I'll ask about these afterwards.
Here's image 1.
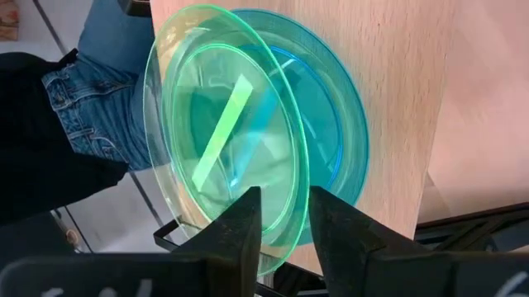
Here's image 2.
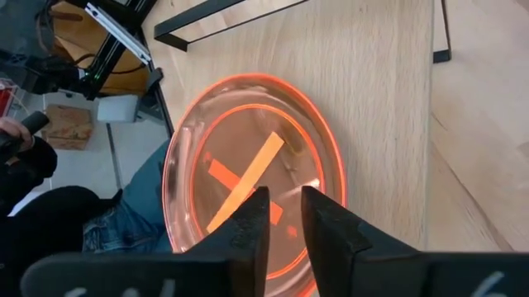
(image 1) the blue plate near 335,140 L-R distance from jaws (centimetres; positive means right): 3.1
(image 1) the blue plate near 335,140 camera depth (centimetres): 15.3
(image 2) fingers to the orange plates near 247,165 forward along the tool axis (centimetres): 7.9
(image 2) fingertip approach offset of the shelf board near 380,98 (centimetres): 4.7
